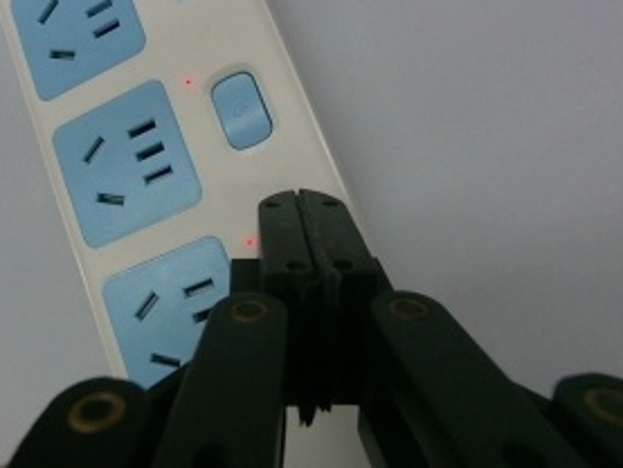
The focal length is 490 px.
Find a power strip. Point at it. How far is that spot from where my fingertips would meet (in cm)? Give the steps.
Where the fingertips would meet: pixel (300, 230), depth ≈ 11.4 cm
Power strip: pixel (176, 124), depth ≈ 12.0 cm
Ahead = object depth − fingertip depth = 12.0 − 11.4 = 0.6 cm
Right of the fingertips ≈ -3.0 cm
Down from the fingertips ≈ -2.6 cm
Total distance = √(ahead² + right² + down²) = √(0.6² + (-3.0)² + (-2.6)²) = 4.0 cm
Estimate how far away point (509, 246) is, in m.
0.126
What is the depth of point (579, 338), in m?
0.120
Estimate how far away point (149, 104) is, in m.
0.122
